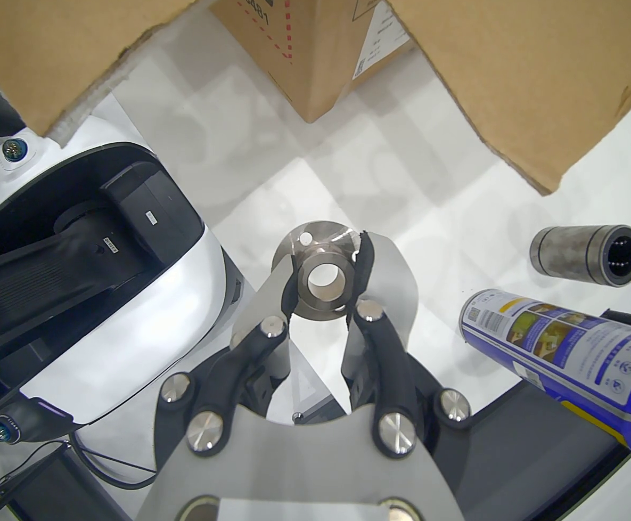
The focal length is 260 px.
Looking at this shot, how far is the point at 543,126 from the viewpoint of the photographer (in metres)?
0.09

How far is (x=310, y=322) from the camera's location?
255 mm

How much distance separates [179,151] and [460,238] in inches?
11.39

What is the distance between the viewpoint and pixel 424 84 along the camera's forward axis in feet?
0.79

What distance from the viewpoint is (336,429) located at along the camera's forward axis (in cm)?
6.1

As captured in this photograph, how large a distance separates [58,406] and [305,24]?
0.76 meters

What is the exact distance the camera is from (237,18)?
183mm

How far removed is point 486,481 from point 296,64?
0.78 metres

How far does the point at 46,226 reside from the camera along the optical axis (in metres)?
0.54

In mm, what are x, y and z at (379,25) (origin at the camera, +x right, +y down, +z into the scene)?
(40, -148, 150)

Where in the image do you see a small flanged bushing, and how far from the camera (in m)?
(314,238), 0.128 m

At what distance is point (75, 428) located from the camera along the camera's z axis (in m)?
0.50

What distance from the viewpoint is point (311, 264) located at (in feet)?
0.40

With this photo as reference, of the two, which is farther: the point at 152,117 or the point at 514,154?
the point at 152,117

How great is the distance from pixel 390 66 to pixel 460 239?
0.604 ft

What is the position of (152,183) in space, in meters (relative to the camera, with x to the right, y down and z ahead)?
(-0.385, -0.179, 0.575)

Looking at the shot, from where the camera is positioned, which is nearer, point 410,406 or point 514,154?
point 410,406
